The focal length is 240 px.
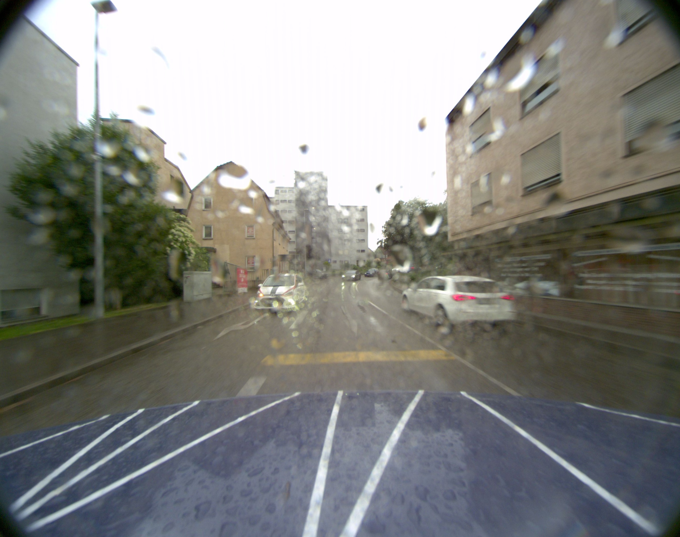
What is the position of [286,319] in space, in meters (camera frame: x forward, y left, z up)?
(8.49, 1.97, -1.72)

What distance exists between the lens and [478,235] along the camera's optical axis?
33.8 feet

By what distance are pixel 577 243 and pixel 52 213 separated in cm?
1619

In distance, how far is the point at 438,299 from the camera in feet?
21.2

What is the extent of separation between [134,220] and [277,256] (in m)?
16.6

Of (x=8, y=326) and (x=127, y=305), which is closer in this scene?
(x=8, y=326)

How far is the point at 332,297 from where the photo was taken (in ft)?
48.3

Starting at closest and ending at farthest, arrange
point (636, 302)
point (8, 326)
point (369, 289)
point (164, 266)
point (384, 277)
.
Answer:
point (636, 302)
point (8, 326)
point (164, 266)
point (369, 289)
point (384, 277)

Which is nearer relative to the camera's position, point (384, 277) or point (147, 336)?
point (147, 336)

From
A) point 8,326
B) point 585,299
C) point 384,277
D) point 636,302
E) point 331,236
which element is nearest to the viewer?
point 636,302

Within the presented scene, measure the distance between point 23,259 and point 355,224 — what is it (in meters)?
57.9

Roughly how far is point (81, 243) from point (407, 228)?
31.5 meters

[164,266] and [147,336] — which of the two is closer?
[147,336]

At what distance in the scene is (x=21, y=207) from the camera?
28.5 ft

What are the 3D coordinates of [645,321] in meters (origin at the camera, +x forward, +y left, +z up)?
(5.39, -6.86, -1.14)

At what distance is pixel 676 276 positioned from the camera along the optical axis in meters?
5.36

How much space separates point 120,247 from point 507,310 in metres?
12.5

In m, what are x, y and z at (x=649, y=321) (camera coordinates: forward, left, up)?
(5.30, -6.84, -1.13)

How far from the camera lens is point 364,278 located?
38.2 meters

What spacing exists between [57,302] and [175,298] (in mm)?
4077

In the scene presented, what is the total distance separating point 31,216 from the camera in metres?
8.48

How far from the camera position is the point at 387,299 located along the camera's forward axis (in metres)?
13.5

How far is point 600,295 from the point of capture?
6816 mm
